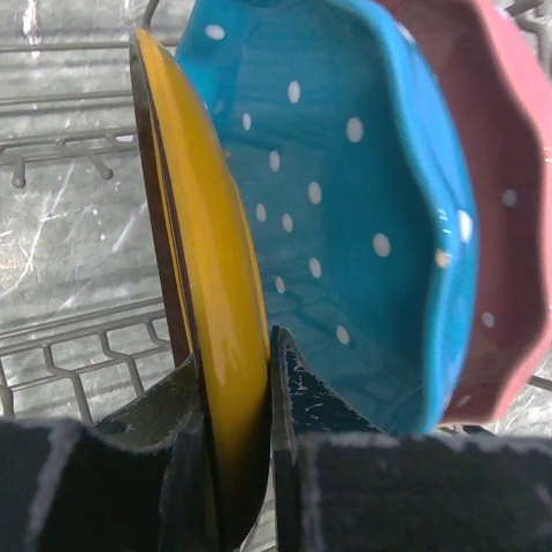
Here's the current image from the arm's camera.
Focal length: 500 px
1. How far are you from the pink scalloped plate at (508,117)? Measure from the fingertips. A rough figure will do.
0.10 meters
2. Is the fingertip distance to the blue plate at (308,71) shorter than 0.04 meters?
nope
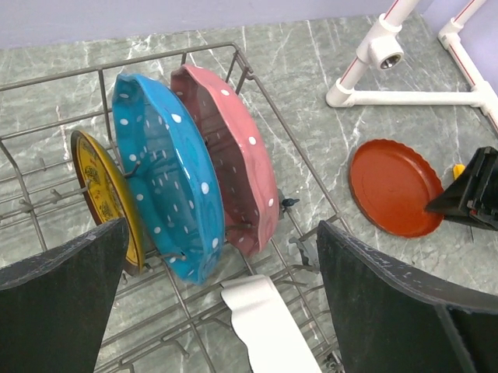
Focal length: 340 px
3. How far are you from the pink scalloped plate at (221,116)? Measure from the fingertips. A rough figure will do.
0.12 meters
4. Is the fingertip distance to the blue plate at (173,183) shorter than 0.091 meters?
nope
